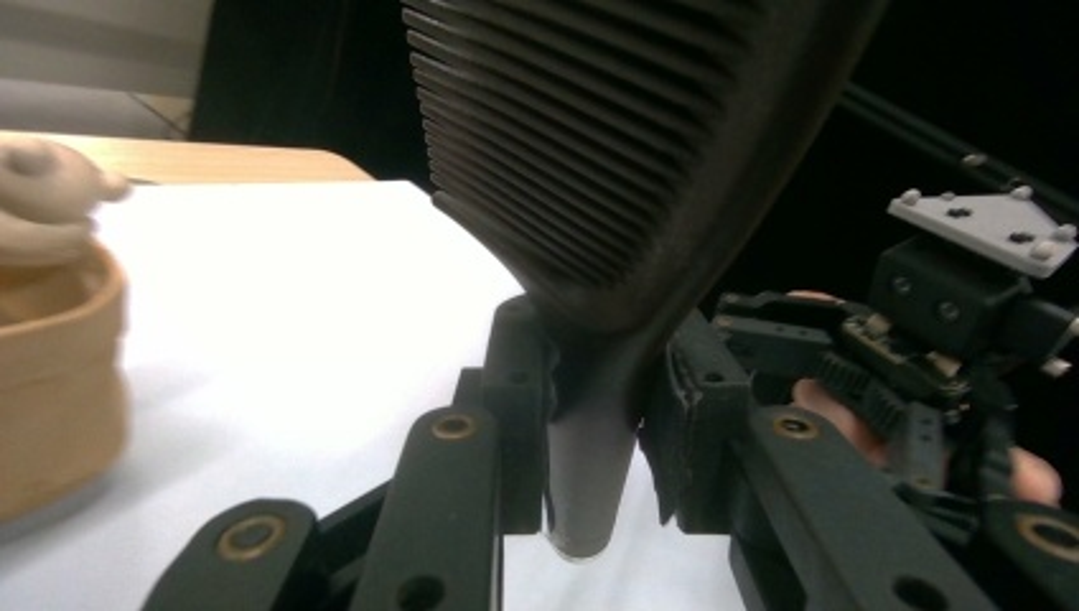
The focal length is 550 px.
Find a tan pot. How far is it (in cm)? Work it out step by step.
Position in the image: (85, 446)
Edge pixels: (63, 266), (63, 495)
Span in the image = 495 - 266 = 229 px
Actual span: about 7.2 cm
Distance = focal length * actual span / span in the image = 550 * 7.2 / 229 = 17.3 cm
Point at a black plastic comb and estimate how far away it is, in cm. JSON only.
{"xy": [624, 115], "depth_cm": 6.4}
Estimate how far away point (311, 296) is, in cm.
33.6
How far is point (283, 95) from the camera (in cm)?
117.8
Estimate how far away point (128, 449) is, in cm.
20.5
